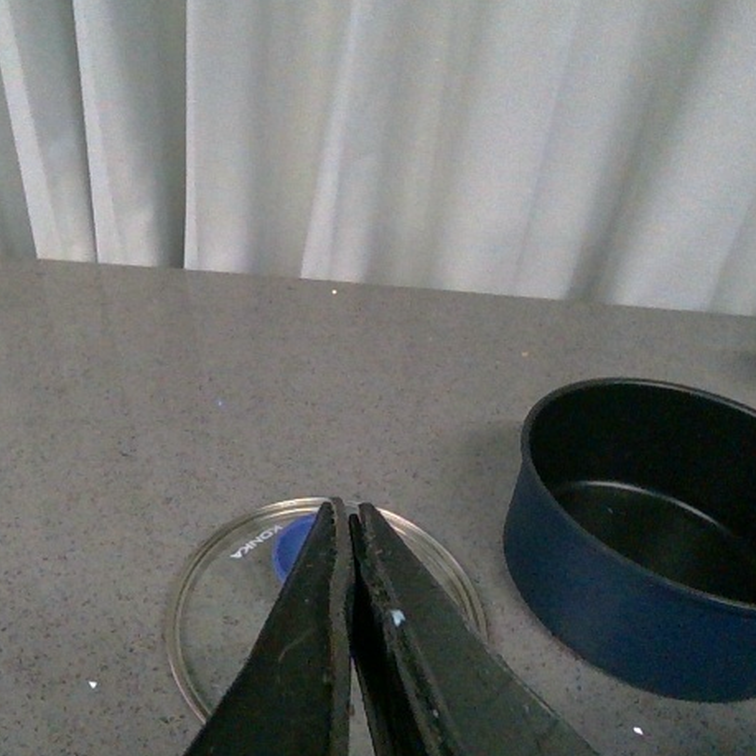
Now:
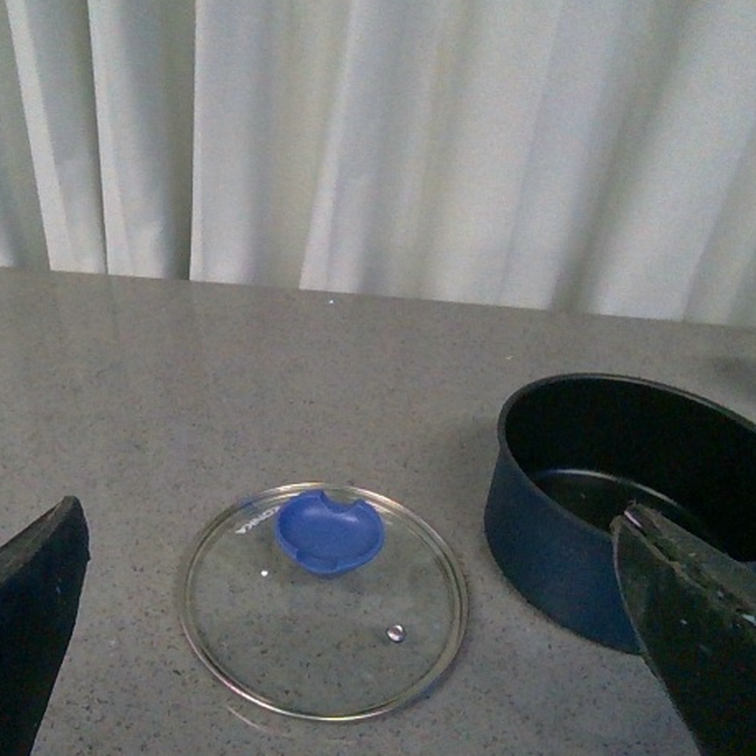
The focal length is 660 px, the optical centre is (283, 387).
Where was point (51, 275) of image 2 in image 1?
[38, 264]
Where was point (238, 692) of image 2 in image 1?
hidden
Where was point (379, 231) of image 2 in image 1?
[385, 217]
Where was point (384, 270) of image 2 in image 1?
[390, 259]
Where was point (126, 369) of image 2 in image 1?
[114, 368]
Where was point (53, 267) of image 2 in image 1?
[40, 255]
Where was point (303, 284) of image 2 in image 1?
[305, 272]
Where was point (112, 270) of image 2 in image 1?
[102, 258]
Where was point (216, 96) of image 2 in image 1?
[210, 71]
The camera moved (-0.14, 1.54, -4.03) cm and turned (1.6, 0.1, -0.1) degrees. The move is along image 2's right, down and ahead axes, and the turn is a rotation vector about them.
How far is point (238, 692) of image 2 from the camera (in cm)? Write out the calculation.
In image 1: hidden, so can't triangulate
Depth ≈ 32.8 cm
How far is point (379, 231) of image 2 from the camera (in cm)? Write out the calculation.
In image 1: (385, 217)
Lens distortion: small
Corrected for the turn = (385, 217) rotated by (-1.6, -0.1, 0.1) degrees = (383, 237)
Parallax in y = 237 − 231 = 6 px, too small to triangulate
Depth ≈ 71.7 cm
